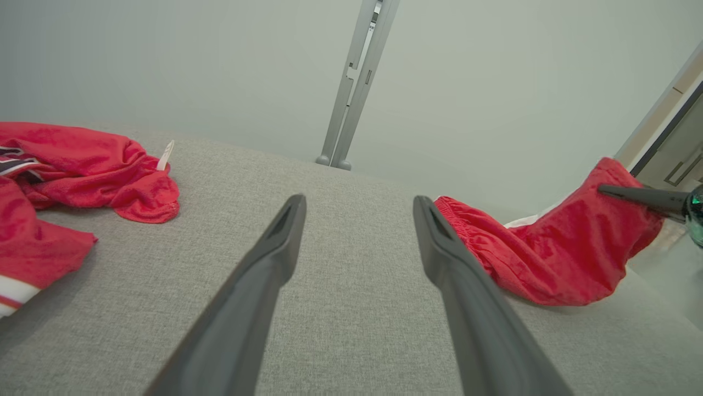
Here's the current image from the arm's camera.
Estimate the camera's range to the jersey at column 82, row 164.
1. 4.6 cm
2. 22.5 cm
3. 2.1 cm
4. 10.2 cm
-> 2.
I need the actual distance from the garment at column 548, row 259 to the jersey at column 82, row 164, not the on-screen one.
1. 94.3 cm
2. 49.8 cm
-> 2.
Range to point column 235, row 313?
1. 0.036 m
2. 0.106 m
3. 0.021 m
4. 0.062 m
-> 4.
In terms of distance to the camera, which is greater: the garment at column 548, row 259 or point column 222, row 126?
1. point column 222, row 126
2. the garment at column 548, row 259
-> 1.
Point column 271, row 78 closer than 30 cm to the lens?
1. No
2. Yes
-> 1.
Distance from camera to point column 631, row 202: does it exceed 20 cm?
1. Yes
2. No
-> 1.
